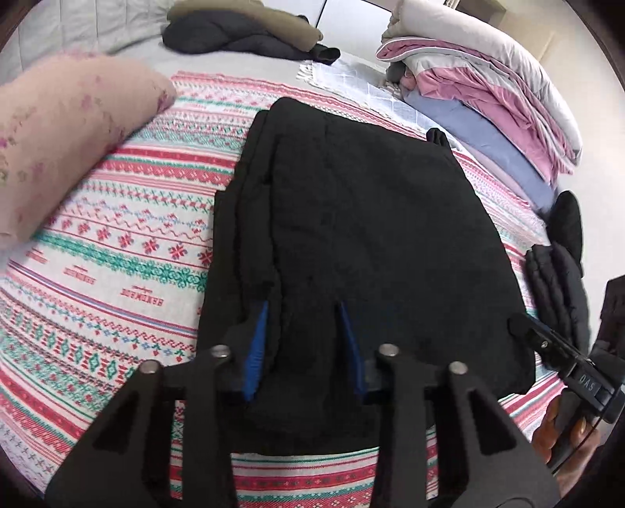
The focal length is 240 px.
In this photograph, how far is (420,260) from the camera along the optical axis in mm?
200

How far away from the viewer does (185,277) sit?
0.172m

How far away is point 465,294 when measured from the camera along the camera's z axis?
18.7cm

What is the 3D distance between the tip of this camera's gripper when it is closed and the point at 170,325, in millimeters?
101

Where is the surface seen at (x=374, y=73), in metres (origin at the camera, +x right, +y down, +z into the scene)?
(0.277, -0.672, 0.717)

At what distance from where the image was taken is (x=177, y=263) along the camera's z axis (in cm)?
17.5

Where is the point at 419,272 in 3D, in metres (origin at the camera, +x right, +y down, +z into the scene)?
(0.103, 0.022, 0.194)

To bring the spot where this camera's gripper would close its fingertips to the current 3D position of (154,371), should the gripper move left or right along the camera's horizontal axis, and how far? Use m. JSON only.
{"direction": "left", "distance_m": 0.050}

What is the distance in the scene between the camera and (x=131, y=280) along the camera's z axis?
158 millimetres

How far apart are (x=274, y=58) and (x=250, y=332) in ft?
2.556

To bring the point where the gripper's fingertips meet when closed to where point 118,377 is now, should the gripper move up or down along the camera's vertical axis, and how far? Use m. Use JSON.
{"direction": "down", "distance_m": 0.059}

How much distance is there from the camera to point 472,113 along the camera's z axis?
0.503m

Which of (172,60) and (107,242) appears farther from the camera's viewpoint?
(172,60)

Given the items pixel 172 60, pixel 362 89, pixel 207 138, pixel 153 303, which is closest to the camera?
pixel 153 303

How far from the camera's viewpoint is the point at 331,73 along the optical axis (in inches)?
23.01

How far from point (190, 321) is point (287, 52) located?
2.541 feet

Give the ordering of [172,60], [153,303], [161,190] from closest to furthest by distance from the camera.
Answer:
1. [153,303]
2. [161,190]
3. [172,60]

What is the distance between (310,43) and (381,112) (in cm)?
34.5

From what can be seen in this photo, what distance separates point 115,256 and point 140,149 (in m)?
0.151

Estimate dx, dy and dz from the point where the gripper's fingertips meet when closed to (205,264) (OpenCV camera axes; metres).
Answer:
(-0.077, -0.021, 0.051)

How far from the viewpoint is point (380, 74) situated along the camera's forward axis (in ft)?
2.432

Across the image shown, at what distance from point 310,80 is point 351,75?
20.1 cm

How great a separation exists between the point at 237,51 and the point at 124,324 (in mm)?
775

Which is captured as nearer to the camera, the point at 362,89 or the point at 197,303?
the point at 197,303

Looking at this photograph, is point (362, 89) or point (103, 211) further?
point (362, 89)

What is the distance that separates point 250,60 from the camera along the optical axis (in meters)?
0.510

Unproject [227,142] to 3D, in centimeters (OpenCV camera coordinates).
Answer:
(-9.3, -13.0, 26.7)
